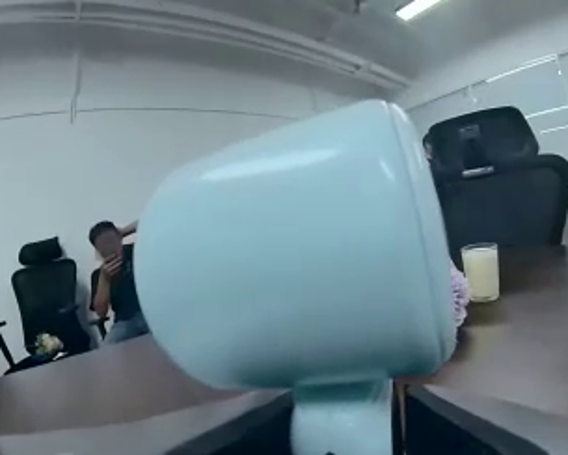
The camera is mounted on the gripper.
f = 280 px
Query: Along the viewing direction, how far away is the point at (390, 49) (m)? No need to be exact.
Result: 3.7
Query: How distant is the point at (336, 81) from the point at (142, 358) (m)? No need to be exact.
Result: 3.9
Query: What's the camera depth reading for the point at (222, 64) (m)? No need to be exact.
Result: 2.8
